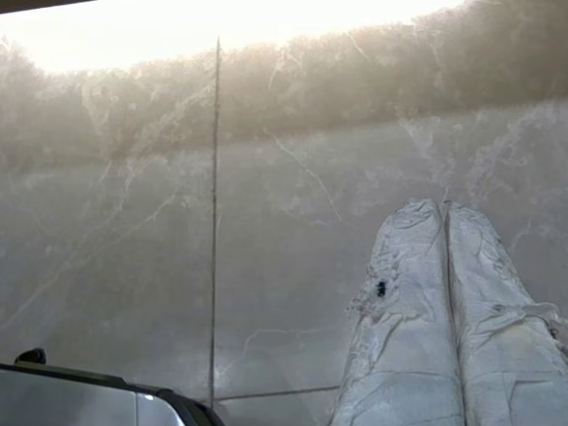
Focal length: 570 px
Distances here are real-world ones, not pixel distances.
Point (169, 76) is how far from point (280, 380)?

0.468 meters

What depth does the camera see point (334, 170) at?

0.743 meters

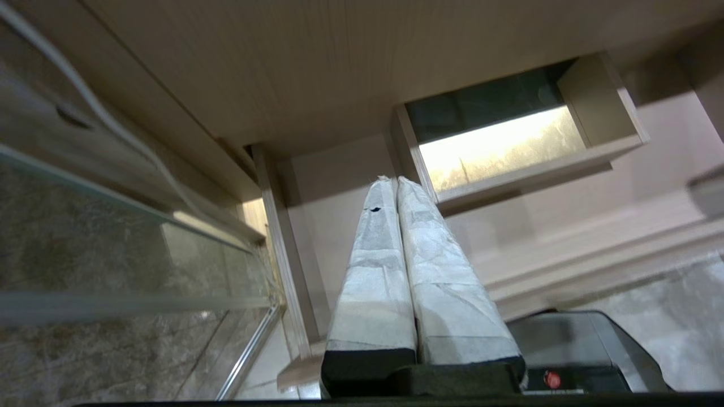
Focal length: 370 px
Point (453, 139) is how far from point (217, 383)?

0.778 meters

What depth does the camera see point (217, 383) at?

0.856 meters

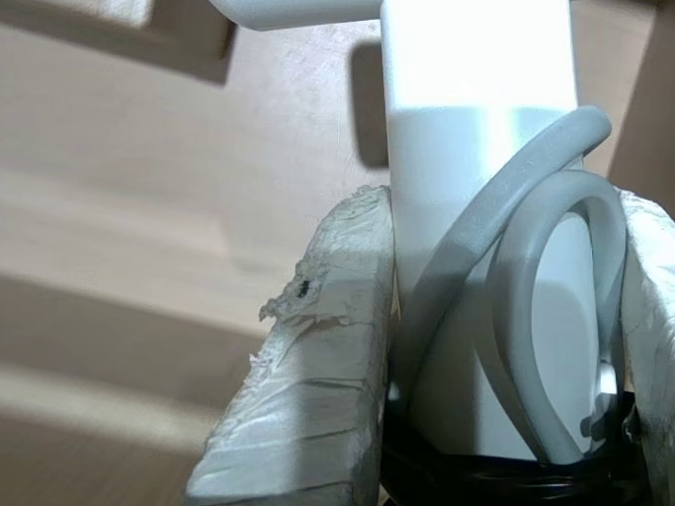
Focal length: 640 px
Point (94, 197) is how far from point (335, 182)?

0.147 meters

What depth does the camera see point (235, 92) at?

0.404 meters

